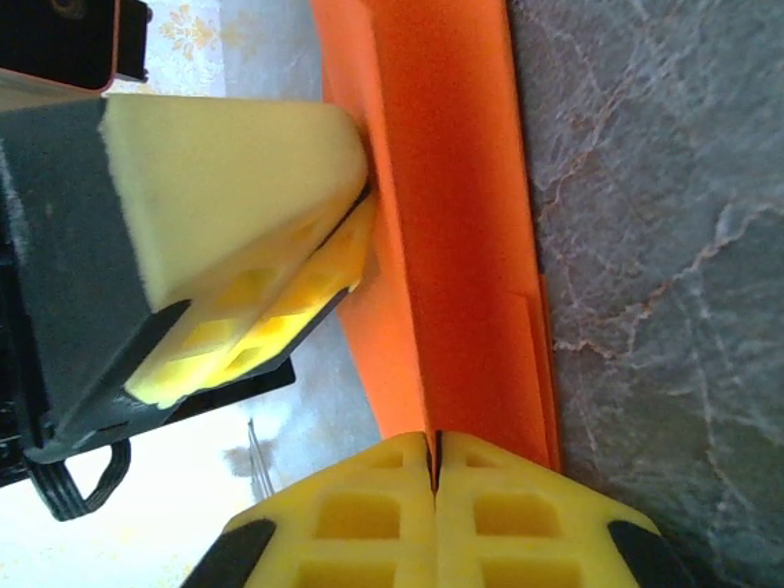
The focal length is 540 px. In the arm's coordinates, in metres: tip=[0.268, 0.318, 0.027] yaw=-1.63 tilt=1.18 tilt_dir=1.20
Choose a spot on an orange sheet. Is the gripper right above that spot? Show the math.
Orange sheet: at (445, 323)
Spot straight below the gripper: (503, 446)
Error right in the picture ≈ 0.000 m
Error up in the picture ≈ 0.024 m
Picture right, in the arm's axes = (cos(yaw), sin(yaw)) = (cos(-1.63), sin(-1.63)) = (-0.059, -0.998)
Picture up, in the arm's axes = (-sin(yaw), cos(yaw)) = (0.998, -0.059)
Move = error right × picture right + error up × picture up = 0.000 × (-0.059, -0.998) + 0.024 × (0.998, -0.059) = (0.024, -0.001) m
Target = tip + move = (0.268, 0.318) + (0.024, -0.001) = (0.292, 0.317) m
Length of the move = √(0.024² + (-0.001)²) = 0.024 m
Lined up (within 0.02 m)? 0.024 ≥ 0.02, so no
